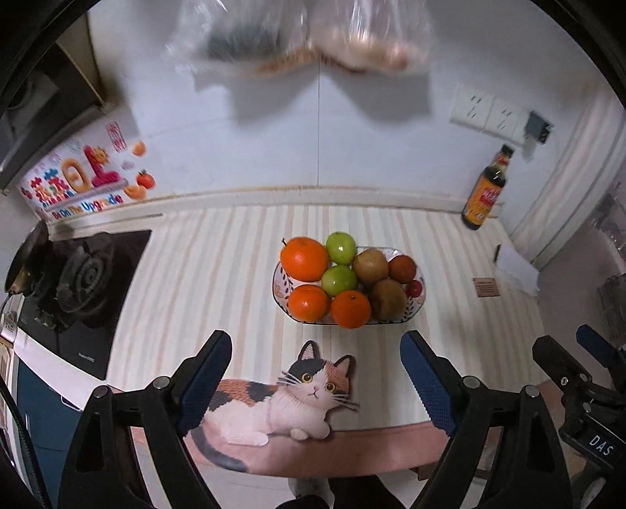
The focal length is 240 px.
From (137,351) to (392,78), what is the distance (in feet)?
2.312

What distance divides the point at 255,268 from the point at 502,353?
0.545 meters

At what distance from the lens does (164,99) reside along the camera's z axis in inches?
12.54

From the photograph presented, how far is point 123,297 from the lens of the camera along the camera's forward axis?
42.3 cm

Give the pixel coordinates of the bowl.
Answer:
(412,307)

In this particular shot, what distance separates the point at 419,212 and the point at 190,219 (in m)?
0.588

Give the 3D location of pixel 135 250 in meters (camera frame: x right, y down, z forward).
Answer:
(-0.469, -0.041, 0.499)

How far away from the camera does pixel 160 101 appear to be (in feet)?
1.050

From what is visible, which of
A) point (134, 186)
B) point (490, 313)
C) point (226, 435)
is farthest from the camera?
point (134, 186)

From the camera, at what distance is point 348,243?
0.421 meters

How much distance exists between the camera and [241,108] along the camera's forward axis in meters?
0.369

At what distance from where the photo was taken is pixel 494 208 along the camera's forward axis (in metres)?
0.548

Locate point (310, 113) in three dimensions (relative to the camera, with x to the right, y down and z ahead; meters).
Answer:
(-0.008, -0.287, 0.386)

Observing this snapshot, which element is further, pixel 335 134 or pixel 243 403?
pixel 335 134

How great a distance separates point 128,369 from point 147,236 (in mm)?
348

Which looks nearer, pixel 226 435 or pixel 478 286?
pixel 226 435

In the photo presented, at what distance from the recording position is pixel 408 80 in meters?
0.312

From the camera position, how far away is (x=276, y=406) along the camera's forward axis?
0.329 meters
